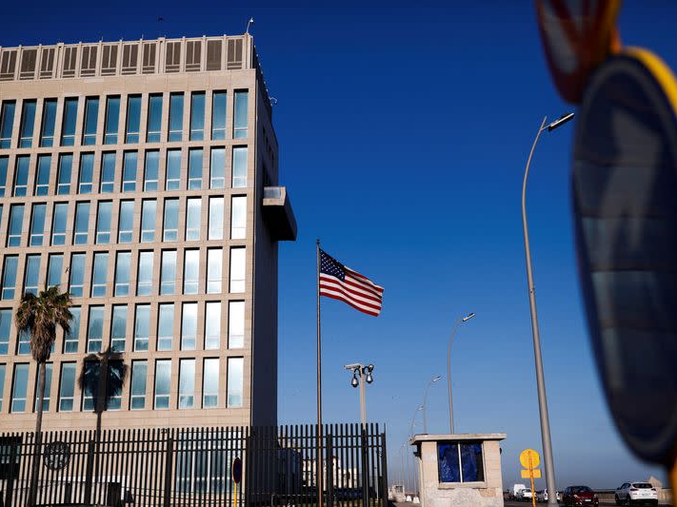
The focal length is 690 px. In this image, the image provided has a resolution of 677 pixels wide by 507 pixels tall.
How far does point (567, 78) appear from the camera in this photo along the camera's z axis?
208 cm

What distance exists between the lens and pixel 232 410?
4263 cm

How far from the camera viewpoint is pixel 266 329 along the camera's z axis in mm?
51003

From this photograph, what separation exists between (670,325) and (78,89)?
53.3 meters

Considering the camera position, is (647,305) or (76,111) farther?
(76,111)

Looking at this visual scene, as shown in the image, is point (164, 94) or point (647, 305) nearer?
point (647, 305)

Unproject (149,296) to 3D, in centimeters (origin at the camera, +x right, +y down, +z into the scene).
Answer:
(-1246, 282, 4535)

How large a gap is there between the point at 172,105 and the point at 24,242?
548 inches

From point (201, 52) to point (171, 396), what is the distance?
82.4 feet

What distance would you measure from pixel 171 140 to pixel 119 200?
5604 mm

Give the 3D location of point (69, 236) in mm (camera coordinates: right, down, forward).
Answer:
(-18232, -1158, 46667)

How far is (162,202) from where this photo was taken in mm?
46945

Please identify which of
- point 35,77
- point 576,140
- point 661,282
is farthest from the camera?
point 35,77

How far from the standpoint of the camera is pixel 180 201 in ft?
154

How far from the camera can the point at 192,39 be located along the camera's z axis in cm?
5163

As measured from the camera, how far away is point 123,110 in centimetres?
4938

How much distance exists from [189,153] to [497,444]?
31069 mm

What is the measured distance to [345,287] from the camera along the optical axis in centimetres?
2581

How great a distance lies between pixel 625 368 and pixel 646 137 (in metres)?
0.59

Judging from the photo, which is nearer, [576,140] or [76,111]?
[576,140]

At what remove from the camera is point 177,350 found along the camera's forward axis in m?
44.1

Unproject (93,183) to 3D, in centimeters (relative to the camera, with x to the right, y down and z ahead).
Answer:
(-1691, -487, 4767)

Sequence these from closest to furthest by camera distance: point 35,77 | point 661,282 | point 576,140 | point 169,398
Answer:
point 661,282 → point 576,140 → point 169,398 → point 35,77
